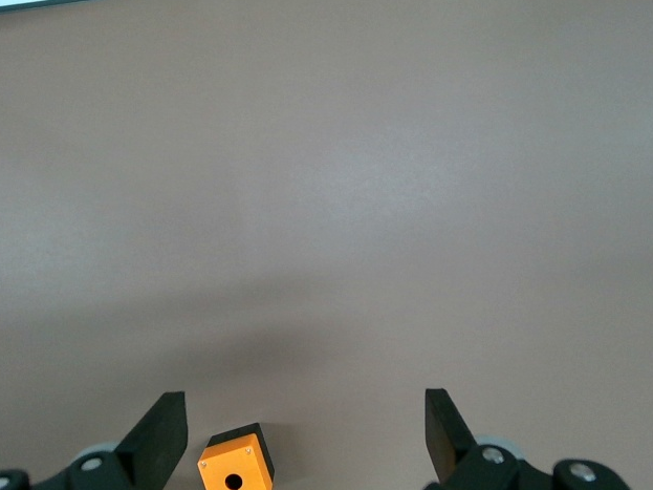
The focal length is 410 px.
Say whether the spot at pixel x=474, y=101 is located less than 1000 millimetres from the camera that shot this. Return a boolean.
True
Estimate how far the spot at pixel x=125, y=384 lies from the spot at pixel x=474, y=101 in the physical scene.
615 millimetres.
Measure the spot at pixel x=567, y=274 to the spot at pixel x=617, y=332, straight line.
112 millimetres.
